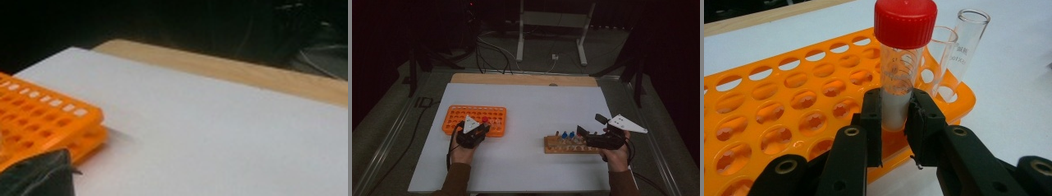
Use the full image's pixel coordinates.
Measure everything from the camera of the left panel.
The segment joining the orange rack near [37, 119] and point [32, 4] has a length of 42 inches.
The distance between the lens and the orange rack near [37, 119] is 17 inches.
Measured in 3D, the distance from point [265, 166] to point [145, 52] is 16 inches.
Point [145, 52] has a depth from the camera of 28 inches.
From the viewpoint of this photo, point [32, 4] is 55 inches away.
